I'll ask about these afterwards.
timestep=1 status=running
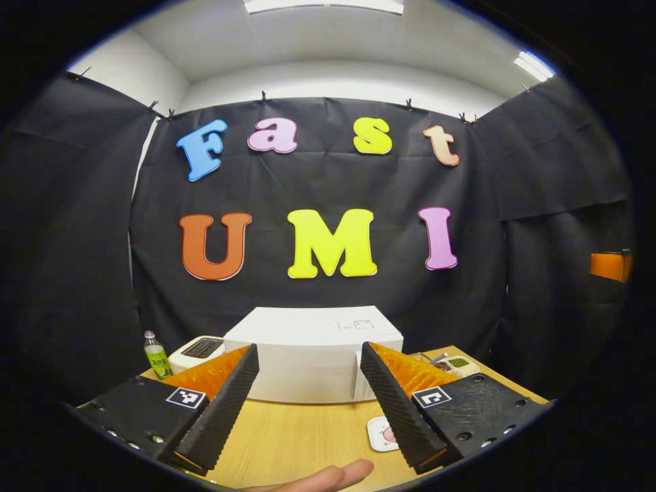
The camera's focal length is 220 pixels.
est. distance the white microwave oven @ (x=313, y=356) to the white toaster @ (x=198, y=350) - 31.3 cm
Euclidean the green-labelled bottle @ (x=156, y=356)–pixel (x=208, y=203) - 68.4 cm
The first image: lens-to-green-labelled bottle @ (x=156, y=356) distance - 36.9 cm
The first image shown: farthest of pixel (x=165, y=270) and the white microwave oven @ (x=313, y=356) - pixel (x=165, y=270)
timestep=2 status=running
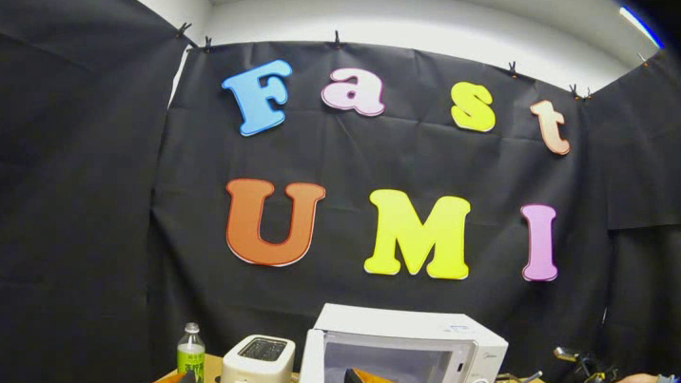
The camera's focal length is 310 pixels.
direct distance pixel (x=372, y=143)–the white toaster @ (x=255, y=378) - 85.4 cm
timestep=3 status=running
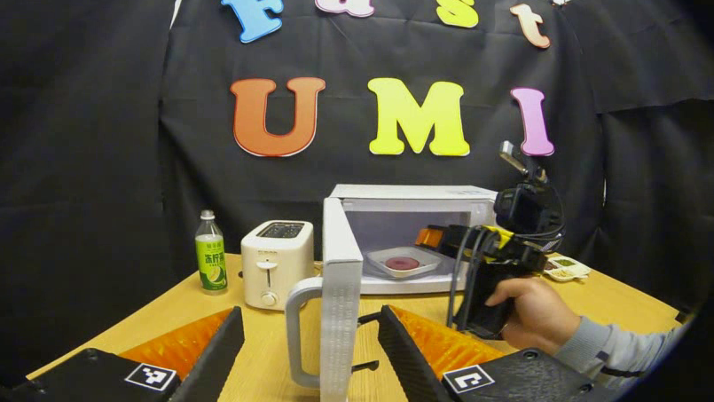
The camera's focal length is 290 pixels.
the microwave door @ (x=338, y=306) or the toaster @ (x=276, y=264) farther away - the toaster
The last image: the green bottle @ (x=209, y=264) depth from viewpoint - 49.6 cm
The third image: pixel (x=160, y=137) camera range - 78.6 cm
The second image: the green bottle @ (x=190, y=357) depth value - 45.1 cm
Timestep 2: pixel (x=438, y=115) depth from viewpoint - 105.7 cm
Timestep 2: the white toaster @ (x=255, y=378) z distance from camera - 41.4 cm
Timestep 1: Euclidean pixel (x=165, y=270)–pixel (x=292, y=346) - 70.4 cm
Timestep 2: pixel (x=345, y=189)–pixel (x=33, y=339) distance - 107.2 cm
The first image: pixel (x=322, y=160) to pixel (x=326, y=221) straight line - 30.7 cm
